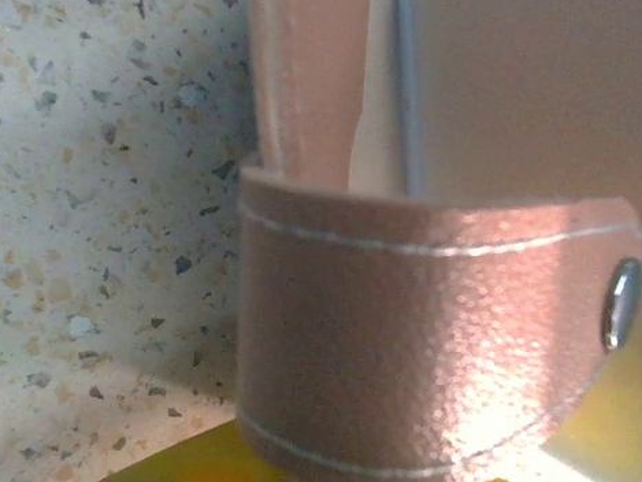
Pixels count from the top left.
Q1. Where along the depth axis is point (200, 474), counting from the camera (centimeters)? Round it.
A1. The depth is 7 centimeters.

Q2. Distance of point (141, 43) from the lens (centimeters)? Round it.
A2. 8 centimeters, roughly.

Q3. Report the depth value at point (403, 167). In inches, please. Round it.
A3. Close to 3 inches.

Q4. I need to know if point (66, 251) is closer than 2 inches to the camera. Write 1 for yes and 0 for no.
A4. 0

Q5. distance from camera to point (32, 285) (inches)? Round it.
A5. Somewhere near 3 inches.

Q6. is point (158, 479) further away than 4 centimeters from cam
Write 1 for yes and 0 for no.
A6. 1

